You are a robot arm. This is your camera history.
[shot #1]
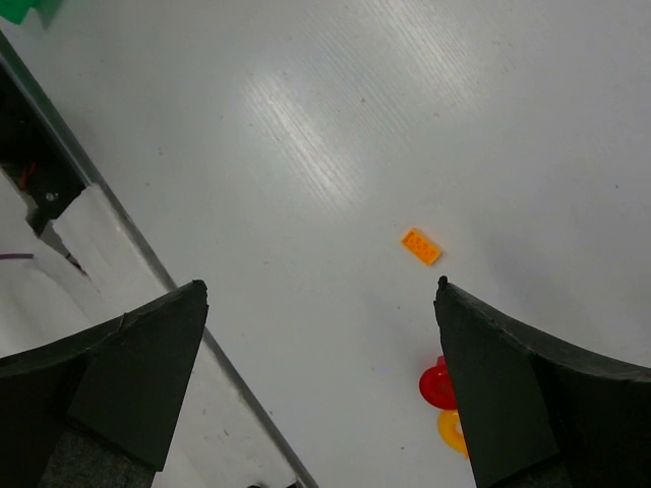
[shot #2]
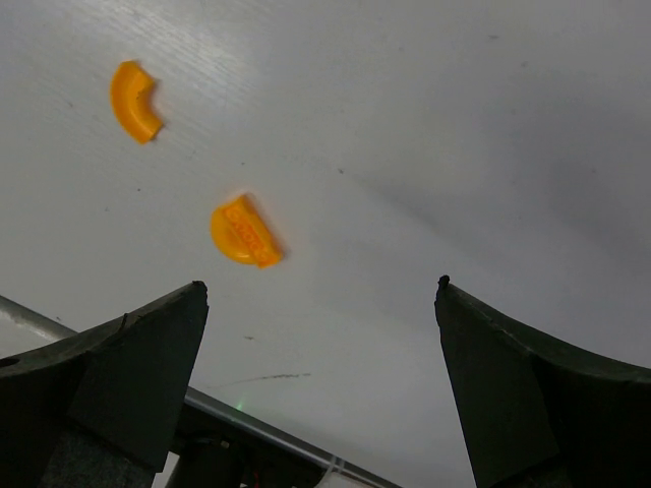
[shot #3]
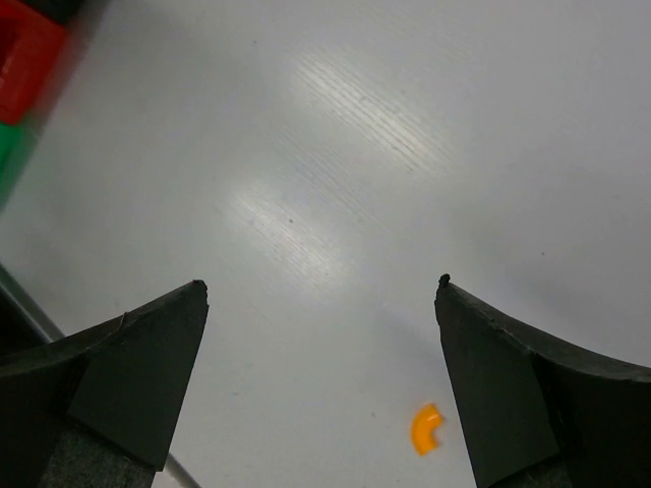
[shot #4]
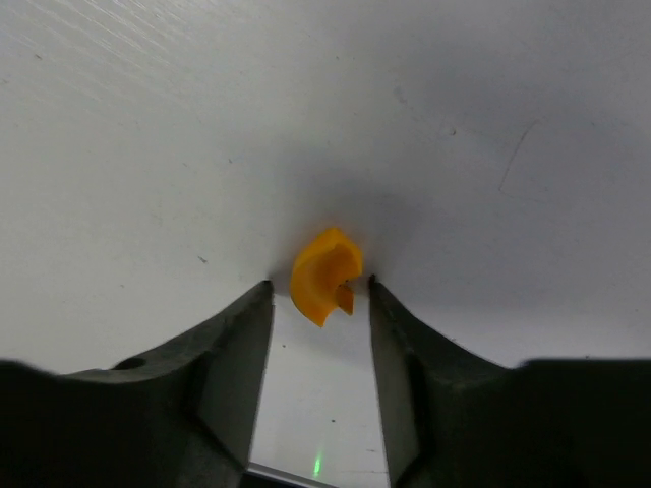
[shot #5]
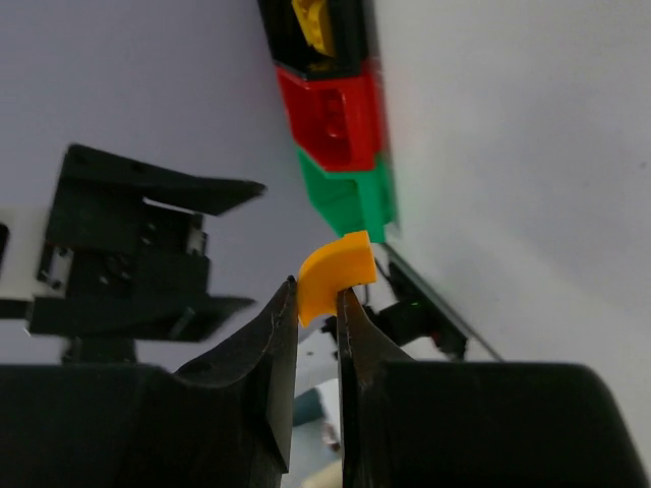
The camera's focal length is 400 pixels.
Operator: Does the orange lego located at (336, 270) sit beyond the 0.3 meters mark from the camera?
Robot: No.
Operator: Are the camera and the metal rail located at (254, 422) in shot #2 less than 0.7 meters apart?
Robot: Yes.
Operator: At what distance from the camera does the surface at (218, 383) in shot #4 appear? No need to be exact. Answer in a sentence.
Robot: The distance from the camera to the surface at (218, 383) in shot #4 is 0.08 meters.
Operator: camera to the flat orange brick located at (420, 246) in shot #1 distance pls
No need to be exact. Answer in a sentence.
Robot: Looking through the camera, the flat orange brick located at (420, 246) in shot #1 is about 0.34 meters away.
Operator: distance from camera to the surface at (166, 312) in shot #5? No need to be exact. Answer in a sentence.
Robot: The camera depth at the surface at (166, 312) in shot #5 is 0.23 meters.
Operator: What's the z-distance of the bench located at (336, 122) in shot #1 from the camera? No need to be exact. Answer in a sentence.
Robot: The bench located at (336, 122) in shot #1 appears at a camera distance of 0.35 meters.
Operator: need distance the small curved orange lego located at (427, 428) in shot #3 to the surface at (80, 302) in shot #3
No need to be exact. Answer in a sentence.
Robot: Taking depth into account, the small curved orange lego located at (427, 428) in shot #3 and the surface at (80, 302) in shot #3 are 0.39 meters apart.
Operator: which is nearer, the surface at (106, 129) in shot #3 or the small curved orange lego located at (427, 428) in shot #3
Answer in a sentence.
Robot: When the surface at (106, 129) in shot #3 and the small curved orange lego located at (427, 428) in shot #3 are compared by distance to the camera, the closer is the small curved orange lego located at (427, 428) in shot #3.
